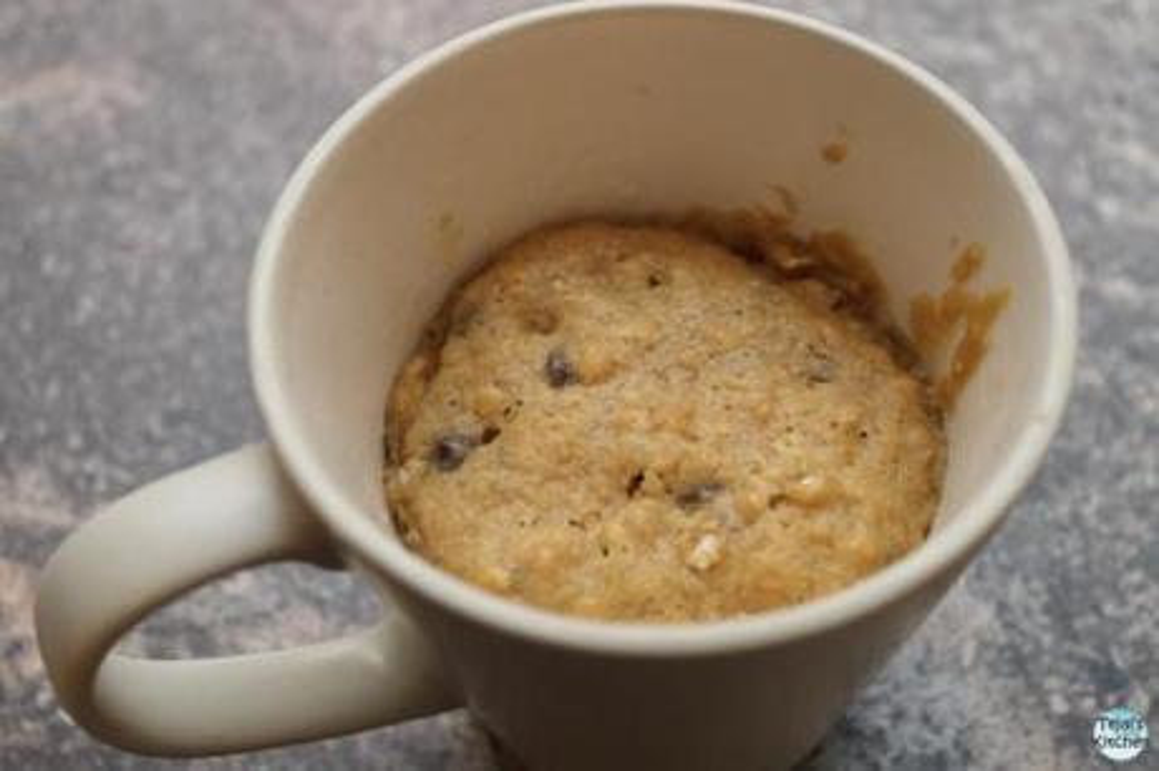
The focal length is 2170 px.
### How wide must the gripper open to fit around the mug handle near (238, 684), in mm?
roughly 40 mm

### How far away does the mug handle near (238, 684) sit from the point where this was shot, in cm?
Somewhere near 28.6 cm.

